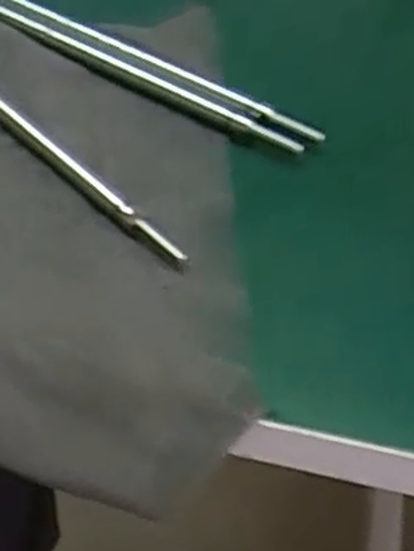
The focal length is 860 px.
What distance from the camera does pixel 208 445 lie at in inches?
9.15

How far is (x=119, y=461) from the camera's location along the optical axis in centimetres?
22.9

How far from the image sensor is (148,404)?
23.7 cm

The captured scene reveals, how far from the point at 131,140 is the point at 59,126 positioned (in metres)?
0.027

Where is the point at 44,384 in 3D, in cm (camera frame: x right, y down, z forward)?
(-4.5, 3.0, 23.7)

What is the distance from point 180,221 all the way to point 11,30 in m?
0.112

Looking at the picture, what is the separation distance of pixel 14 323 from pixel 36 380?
1.8cm

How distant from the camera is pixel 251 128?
0.300 meters

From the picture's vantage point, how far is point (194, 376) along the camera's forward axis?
24.3 cm

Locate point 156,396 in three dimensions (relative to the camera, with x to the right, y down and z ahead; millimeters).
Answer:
(-14, 33, 238)

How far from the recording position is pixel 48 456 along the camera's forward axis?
228mm

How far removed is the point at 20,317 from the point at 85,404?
0.107 feet

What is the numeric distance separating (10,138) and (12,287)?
0.229ft

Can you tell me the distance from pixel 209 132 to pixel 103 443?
124mm

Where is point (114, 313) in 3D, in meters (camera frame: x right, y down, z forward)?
(-0.027, 0.011, 0.252)

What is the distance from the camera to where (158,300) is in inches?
10.19

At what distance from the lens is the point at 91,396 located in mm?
236

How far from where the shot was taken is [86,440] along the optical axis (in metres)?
0.230

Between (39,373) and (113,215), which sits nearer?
(39,373)
